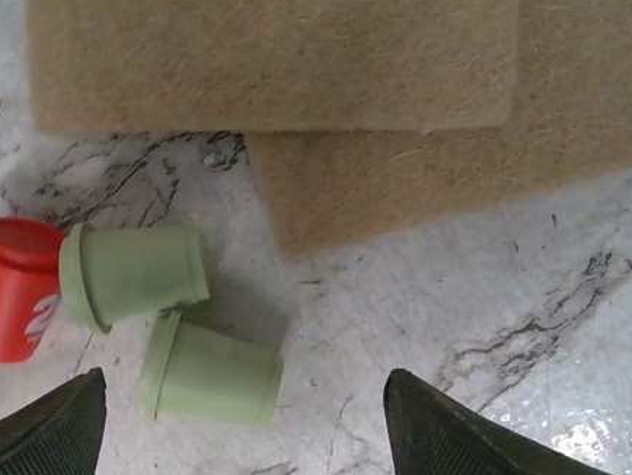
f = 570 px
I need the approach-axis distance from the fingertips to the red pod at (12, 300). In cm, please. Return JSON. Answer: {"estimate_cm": 3.8}
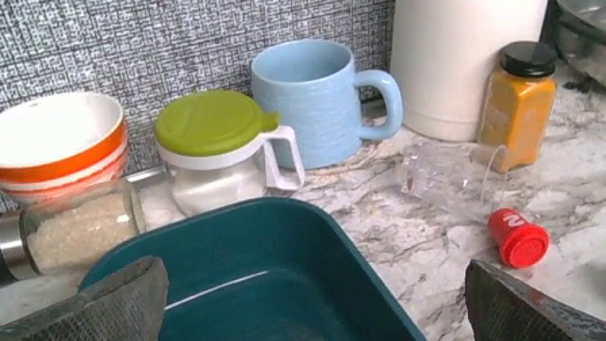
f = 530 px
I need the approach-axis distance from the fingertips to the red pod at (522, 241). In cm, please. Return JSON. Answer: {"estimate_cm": 13.9}
